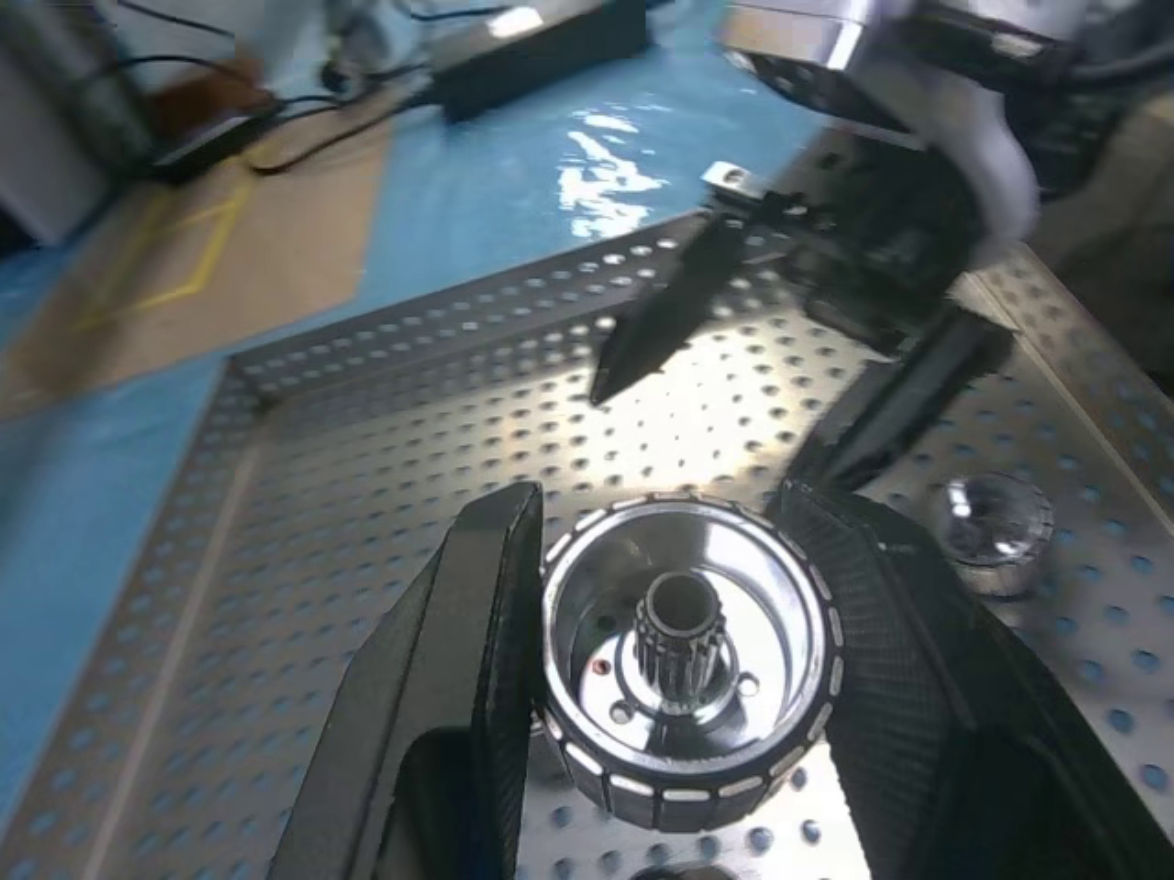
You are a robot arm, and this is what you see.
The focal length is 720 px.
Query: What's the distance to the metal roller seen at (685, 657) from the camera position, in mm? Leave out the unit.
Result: 80
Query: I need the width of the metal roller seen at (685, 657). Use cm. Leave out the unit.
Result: 3.4
